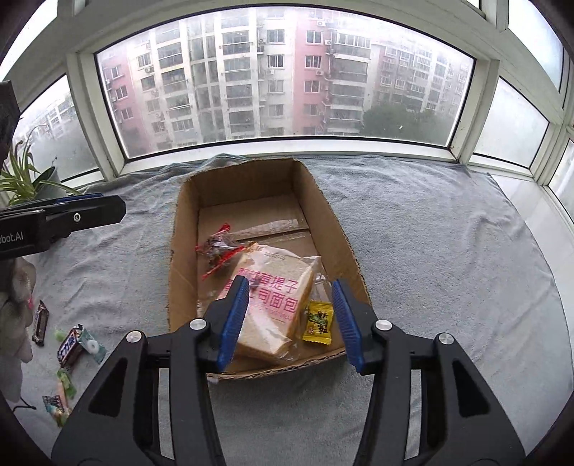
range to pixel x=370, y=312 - 8.4 cm.
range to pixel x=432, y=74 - 31.7 cm.
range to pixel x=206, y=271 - 25.1 cm.
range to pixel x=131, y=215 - 31.6 cm.
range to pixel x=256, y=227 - 29.6 cm.
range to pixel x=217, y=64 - 29.9 cm.
